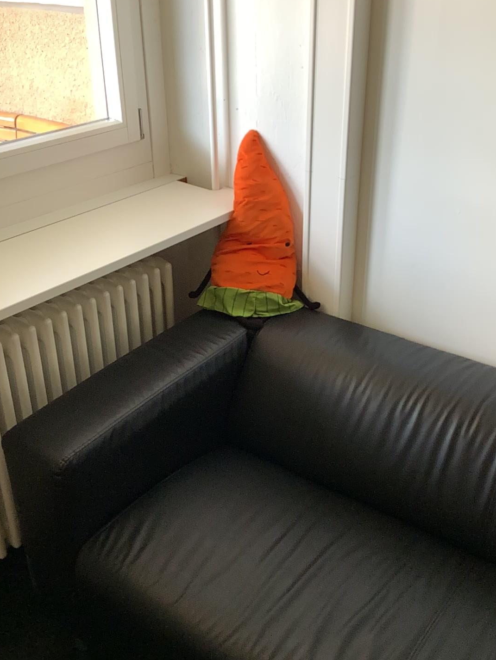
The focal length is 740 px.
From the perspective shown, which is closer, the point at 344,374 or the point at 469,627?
the point at 469,627

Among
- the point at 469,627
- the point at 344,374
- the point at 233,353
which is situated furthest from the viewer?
the point at 233,353

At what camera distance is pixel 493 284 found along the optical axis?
175cm

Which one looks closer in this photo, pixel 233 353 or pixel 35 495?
pixel 35 495

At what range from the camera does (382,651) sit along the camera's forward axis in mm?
1353

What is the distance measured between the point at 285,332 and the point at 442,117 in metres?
0.65

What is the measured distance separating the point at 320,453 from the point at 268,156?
817 mm

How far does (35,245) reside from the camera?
1.78m

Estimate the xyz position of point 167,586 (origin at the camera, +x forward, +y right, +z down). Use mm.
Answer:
(1501, -160, 512)

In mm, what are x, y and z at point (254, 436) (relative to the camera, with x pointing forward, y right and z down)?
(1926, 17, 277)

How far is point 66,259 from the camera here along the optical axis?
170 cm

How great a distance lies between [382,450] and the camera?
5.62 ft

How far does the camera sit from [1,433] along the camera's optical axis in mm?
1798

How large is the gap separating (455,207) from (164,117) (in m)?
0.96

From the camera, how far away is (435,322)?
74.9 inches

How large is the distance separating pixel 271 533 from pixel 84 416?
548 mm

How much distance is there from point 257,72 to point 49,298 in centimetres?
81

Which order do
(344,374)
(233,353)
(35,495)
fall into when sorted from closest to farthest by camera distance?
1. (35,495)
2. (344,374)
3. (233,353)

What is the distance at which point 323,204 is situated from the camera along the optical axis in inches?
75.1

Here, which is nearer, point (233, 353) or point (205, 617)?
point (205, 617)

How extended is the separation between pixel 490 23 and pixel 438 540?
44.4 inches

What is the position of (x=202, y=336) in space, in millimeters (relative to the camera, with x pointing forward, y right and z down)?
(2034, -126, 17)

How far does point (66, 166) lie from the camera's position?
1.97 m
